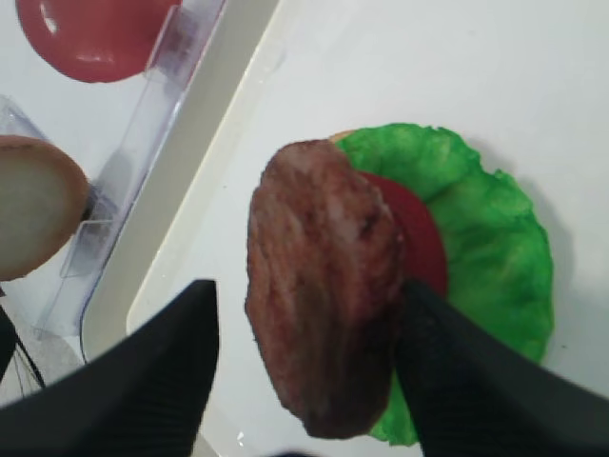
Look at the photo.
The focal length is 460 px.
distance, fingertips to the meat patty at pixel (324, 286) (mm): 15
